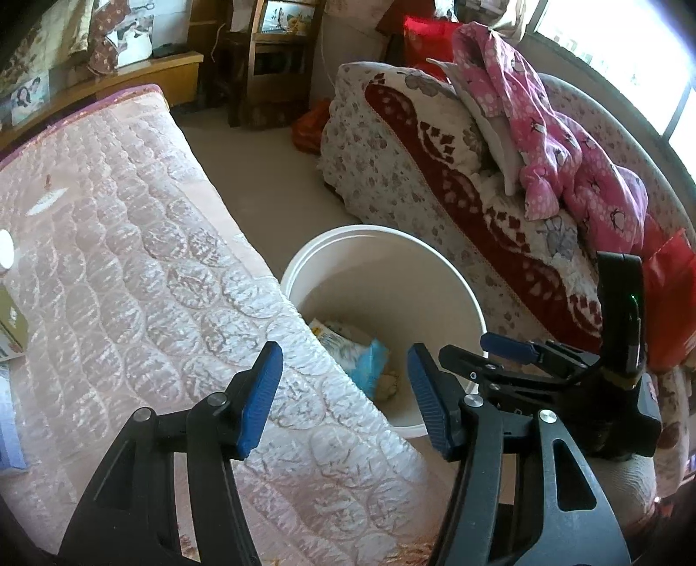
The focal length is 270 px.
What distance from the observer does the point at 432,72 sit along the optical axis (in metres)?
0.638

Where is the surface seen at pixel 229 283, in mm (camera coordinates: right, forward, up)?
(-79, 172, 2)

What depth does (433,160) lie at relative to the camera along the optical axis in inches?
21.93

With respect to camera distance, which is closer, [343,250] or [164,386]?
[164,386]

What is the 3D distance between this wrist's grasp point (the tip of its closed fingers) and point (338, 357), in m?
0.299

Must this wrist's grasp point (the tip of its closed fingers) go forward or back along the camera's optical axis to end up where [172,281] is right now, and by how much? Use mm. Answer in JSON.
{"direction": "forward", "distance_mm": 30}

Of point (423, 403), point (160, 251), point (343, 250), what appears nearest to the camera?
point (423, 403)

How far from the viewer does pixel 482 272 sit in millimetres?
569

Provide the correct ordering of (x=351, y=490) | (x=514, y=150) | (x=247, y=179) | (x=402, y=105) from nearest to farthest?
(x=351, y=490) < (x=514, y=150) < (x=402, y=105) < (x=247, y=179)

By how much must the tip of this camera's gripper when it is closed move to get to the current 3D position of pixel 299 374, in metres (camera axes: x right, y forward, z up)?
(-0.026, 0.022, -0.018)

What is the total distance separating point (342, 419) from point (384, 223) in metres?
0.730

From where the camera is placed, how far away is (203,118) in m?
1.191

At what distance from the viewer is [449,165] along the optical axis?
21.30 inches

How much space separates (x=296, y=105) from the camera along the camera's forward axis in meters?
1.219

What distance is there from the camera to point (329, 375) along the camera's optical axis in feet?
0.518

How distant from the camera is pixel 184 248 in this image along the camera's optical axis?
177mm

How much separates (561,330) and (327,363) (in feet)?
1.831

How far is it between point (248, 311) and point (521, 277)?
54.7cm

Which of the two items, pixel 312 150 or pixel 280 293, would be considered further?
pixel 312 150

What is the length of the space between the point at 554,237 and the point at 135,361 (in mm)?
712

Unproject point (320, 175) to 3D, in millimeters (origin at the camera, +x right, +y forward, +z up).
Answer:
(-100, 1069, 468)

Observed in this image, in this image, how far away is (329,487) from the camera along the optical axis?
116 millimetres

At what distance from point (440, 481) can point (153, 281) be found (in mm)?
235

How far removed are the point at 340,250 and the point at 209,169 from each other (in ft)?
3.008

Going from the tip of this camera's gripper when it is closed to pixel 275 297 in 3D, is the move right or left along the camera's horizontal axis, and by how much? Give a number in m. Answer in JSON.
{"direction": "left", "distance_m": 0.046}

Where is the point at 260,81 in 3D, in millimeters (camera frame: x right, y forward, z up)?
(-405, 985, 996)

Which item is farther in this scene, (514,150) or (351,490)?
(514,150)
